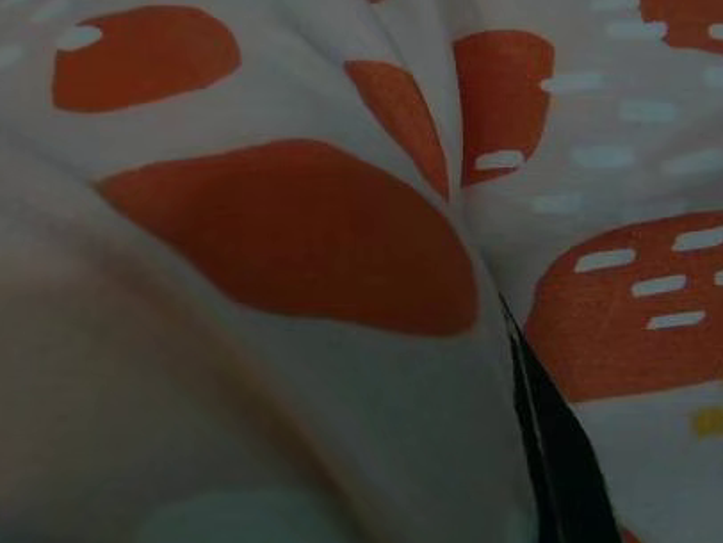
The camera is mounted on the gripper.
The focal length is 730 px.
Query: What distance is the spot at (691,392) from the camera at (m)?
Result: approximately 0.096m
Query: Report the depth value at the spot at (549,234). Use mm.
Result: approximately 102mm
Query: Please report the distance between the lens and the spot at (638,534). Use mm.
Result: approximately 89mm
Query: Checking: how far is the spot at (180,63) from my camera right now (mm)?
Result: approximately 75mm
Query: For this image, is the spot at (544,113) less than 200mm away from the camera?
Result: yes
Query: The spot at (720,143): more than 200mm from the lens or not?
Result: no
